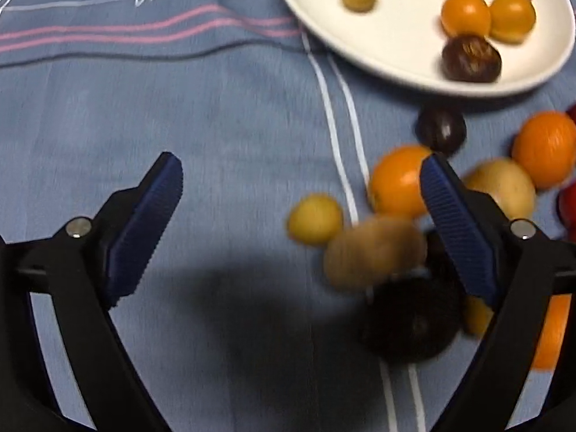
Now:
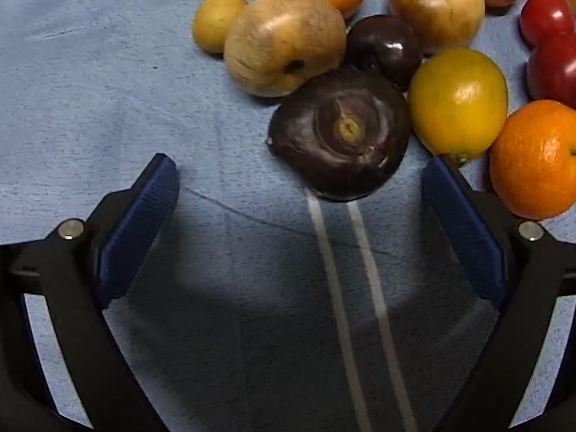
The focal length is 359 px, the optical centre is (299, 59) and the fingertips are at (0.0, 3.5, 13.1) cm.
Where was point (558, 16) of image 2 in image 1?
out of view
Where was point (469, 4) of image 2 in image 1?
[524, 210]
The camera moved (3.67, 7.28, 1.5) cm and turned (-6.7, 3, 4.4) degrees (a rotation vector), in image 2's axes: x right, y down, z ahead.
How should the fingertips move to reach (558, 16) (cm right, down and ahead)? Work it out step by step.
In image 1: out of view, so can't triangulate
Depth ≈ 13.7 cm
Right of the camera ≈ 12.3 cm
Down from the camera ≈ -2.0 cm
From the fingertips = (right, down, depth) - fingertips = (12.3, -2.0, 13.7) - (0.0, 3.5, 13.1) = (12.3, -5.5, 0.6) cm
Between the fingers? no
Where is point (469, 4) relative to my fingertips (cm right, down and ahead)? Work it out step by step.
In image 1: (524, 210)
Lens distortion: too large to triangulate
Depth ≈ 14.0 cm
Right of the camera ≈ 7.3 cm
Down from the camera ≈ -2.3 cm
From the fingertips = (right, down, depth) - fingertips = (7.3, -2.3, 14.0) - (0.0, 3.5, 13.1) = (7.3, -5.8, 0.9) cm
Between the fingers? no
